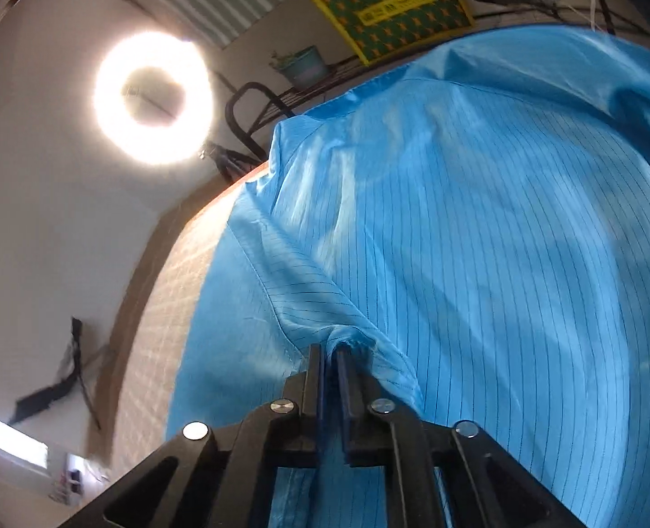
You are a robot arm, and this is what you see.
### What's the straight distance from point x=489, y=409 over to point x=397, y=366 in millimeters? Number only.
42

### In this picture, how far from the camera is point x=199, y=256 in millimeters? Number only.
353

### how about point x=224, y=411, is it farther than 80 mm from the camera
Yes

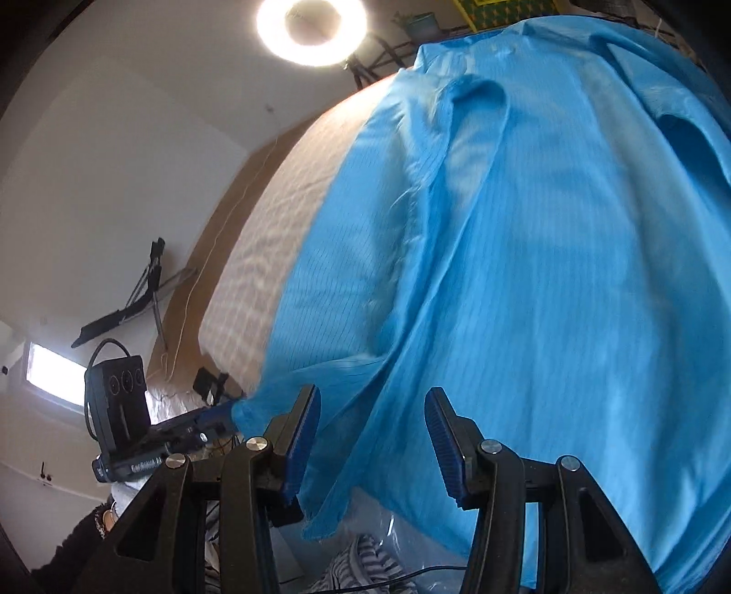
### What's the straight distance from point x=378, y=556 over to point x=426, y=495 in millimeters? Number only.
414

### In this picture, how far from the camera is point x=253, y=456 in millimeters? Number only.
71

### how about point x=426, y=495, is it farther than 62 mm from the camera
Yes

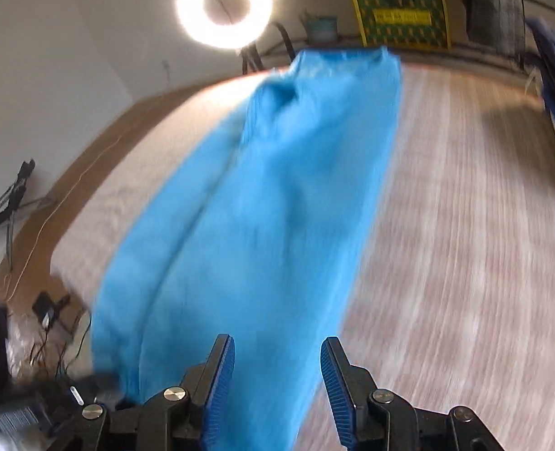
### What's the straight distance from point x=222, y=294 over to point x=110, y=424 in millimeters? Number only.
160

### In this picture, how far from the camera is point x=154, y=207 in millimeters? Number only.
334

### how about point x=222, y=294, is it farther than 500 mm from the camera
No

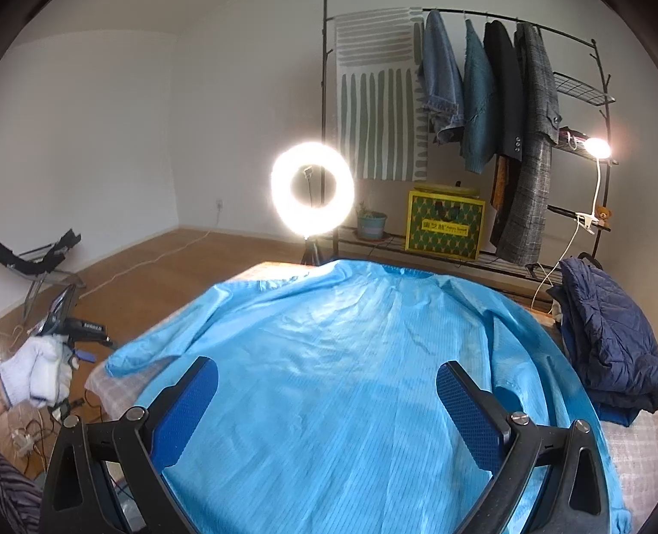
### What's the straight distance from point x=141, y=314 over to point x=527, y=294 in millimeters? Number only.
1912

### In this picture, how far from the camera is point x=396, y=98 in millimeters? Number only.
1010

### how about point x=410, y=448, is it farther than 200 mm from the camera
Yes

